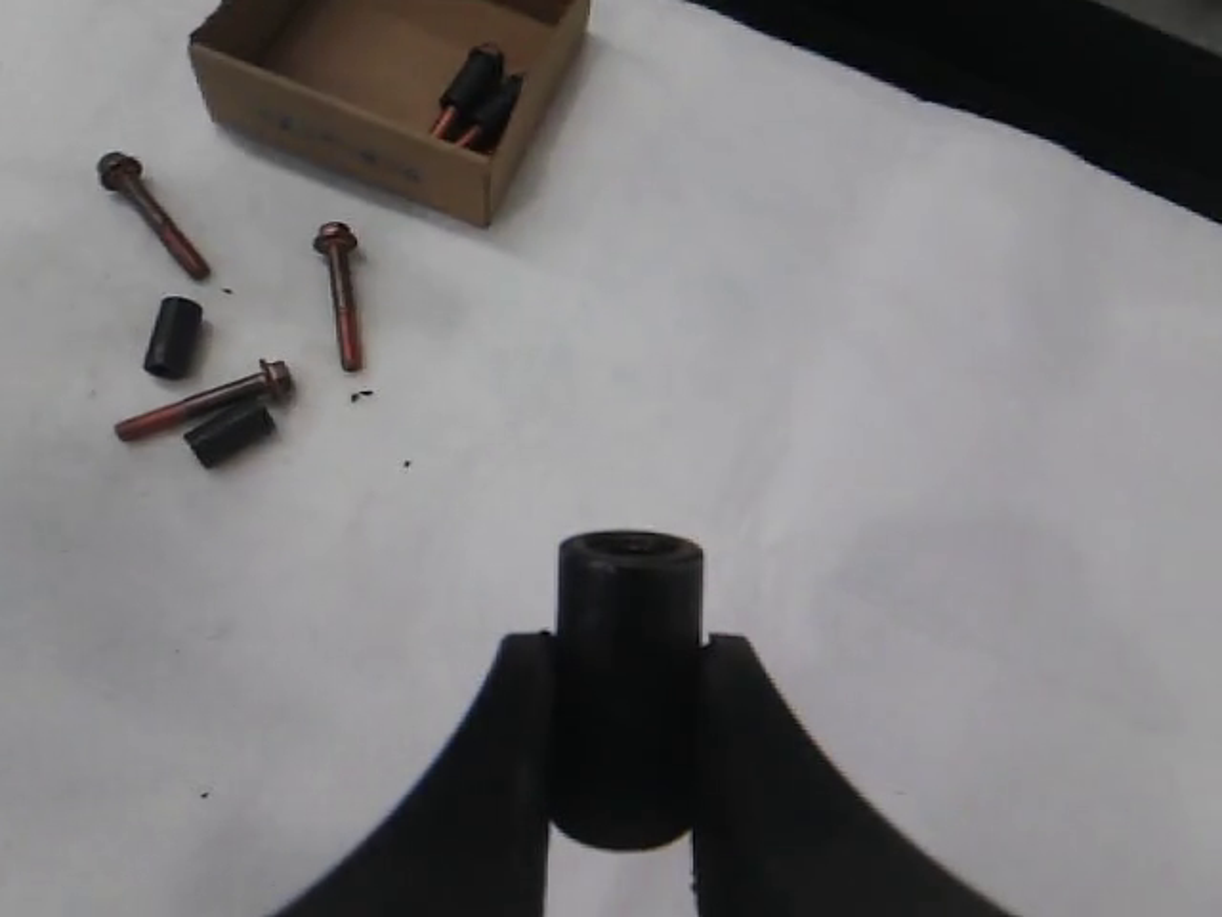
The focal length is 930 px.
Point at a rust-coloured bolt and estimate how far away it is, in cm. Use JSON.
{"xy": [121, 170], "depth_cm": 44.7}
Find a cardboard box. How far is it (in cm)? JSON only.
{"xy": [308, 65], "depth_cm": 50.0}
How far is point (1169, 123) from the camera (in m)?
0.566
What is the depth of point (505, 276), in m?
0.471
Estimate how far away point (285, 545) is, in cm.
40.2
